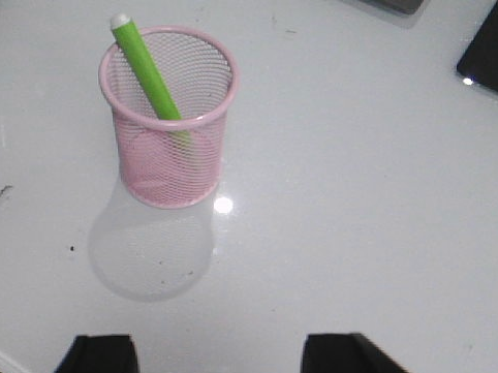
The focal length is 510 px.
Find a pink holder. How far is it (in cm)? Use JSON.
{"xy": [167, 157], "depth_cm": 33.8}
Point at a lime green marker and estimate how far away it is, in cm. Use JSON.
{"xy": [124, 30], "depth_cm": 31.6}
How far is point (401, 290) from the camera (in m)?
0.371
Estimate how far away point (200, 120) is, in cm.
30.9
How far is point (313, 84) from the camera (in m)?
0.467
